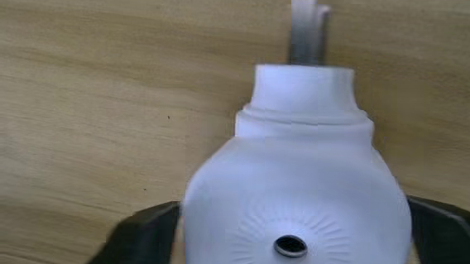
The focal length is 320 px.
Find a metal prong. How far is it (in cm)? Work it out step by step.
Position in the image: (311, 31)
Edge pixels: (291, 28), (326, 30)
Size in the image = √((326 - 291)² + (30 - 28)²) = 35 px
True size ≈ 1.1 cm
Depth = focal length · true size / size in the image = 320 · 1.1 / 35 = 10.1 cm
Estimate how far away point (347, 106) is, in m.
0.082
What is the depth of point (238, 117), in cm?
8.7
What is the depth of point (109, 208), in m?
0.138
